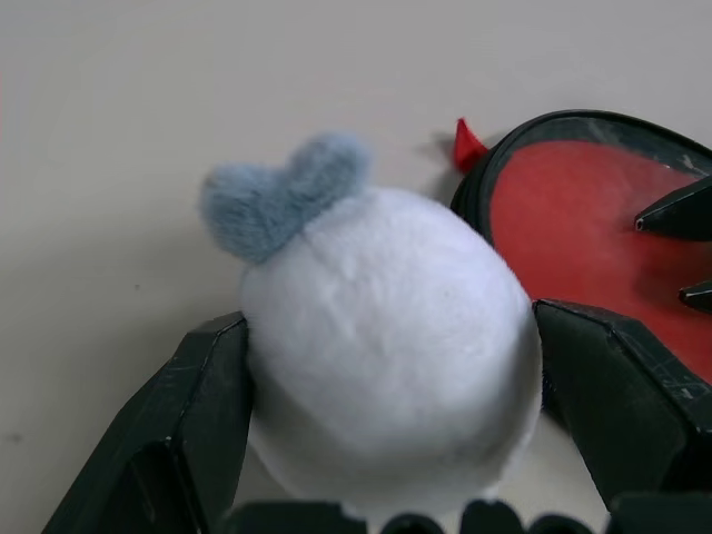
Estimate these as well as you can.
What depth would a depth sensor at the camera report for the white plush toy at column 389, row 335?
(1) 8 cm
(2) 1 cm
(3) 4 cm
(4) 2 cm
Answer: 1
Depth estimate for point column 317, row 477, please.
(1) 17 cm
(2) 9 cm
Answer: 2
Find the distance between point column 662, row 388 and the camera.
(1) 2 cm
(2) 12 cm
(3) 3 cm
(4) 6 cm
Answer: 4
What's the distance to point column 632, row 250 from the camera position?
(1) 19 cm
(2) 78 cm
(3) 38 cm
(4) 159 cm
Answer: 1
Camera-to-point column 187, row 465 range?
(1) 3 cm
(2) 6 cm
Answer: 2
